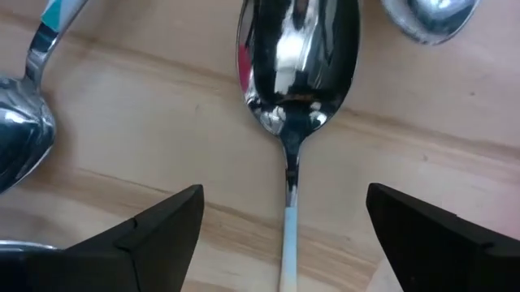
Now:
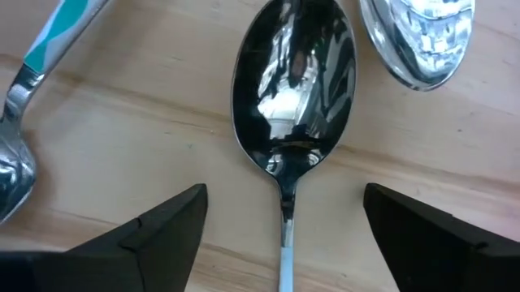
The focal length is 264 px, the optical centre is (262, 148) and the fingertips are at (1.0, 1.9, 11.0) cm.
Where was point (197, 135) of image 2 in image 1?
[203, 96]
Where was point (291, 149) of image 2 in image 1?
[294, 103]
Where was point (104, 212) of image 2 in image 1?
[119, 170]
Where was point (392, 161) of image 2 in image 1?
[398, 125]
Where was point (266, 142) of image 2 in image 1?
[269, 96]
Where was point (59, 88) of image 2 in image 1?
[75, 50]
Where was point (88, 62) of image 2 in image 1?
[101, 24]
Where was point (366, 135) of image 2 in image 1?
[372, 98]
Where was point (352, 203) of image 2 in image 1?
[356, 168]
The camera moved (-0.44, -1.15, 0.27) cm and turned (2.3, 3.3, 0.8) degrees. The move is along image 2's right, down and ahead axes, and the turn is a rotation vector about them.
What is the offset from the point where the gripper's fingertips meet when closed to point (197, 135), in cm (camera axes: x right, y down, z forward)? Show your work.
Match in image 1: (203, 96)
Lens distortion: small
Corrected for the turn = (203, 96) rotated by (-2.3, -3.3, -0.8) degrees = (187, 107)
Parallax in y = 107 - 135 = -28 px
Pixels from centre = 107 - 148 = -41 px
Depth = (focal length * move down - pixels from centre * move ahead) / parallax = (264 * (-1.15) - (-41) * 0.27) / (-28) = (-303.6 - (-11.07)) / (-28) = -292.53 / (-28) = 10.4 cm
Right of the camera = (x - centre x) * depth / focal length = (197 - 262) * 10.4 / 264 = -2.6 cm
Down from the camera = (y - centre y) * depth / focal length = (135 - 148) * 10.4 / 264 = -0.5 cm
Offset = (right, down, depth) - fingertips = (-2.6, -0.5, 10.4) - (1.0, 1.9, 11.0) = (-3.6, -2.4, -0.6) cm
Between the fingers? no
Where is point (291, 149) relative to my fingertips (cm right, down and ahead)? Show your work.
Match in image 1: (294, 103)
Lens distortion: small
Corrected for the turn = (294, 103) rotated by (-2.3, -3.3, -0.8) degrees = (278, 114)
Parallax in y = 114 - 149 = -35 px
Pixels from centre = 114 - 148 = -34 px
Depth = (focal length * move down - pixels from centre * move ahead) / parallax = (264 * (-1.15) - (-34) * 0.27) / (-35) = (-303.6 - (-9.18)) / (-35) = -294.42 / (-35) = 8.4 cm
Right of the camera = (x - centre x) * depth / focal length = (291 - 262) * 8.4 / 264 = 0.9 cm
Down from the camera = (y - centre y) * depth / focal length = (149 - 148) * 8.4 / 264 = 0.0 cm
Offset = (right, down, depth) - fingertips = (0.9, 0.0, 8.4) - (1.0, 1.9, 11.0) = (-0.1, -1.9, -2.6) cm
Between the fingers? no
